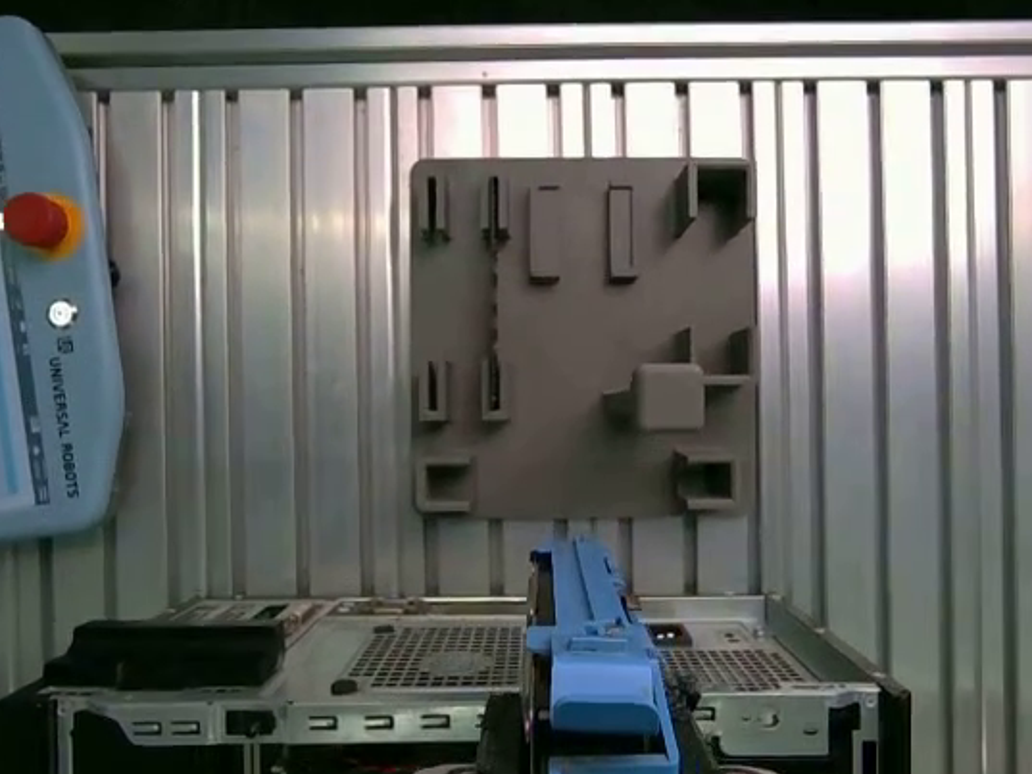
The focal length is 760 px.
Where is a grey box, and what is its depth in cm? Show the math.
Pixel: (583, 290)
Edge pixels: (584, 160), (584, 515)
Size in pixels = 515 - 160 = 355 px
Physical size: about 21.3 cm
Distance from the camera = focal length * physical size / size in pixels = 760 * 21.3 / 355 = 45.6 cm
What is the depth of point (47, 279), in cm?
42.2
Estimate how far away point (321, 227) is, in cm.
46.3
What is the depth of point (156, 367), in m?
0.462
